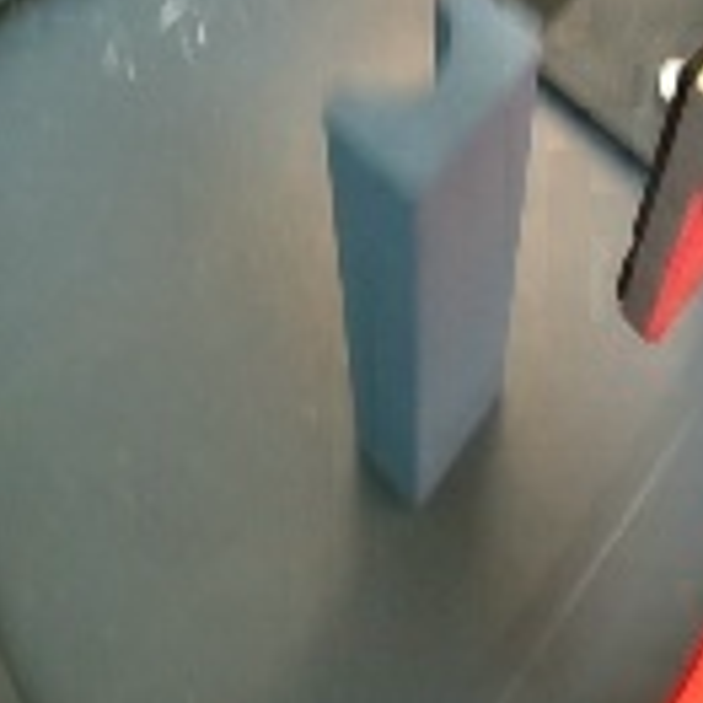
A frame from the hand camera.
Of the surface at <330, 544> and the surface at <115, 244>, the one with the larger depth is the surface at <115, 244>.
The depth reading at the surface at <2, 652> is 22 cm.
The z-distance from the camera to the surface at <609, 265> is 25 cm.
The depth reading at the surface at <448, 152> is 14 cm.
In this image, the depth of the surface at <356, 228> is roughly 16 cm.
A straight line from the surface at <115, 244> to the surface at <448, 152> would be 15 cm long.
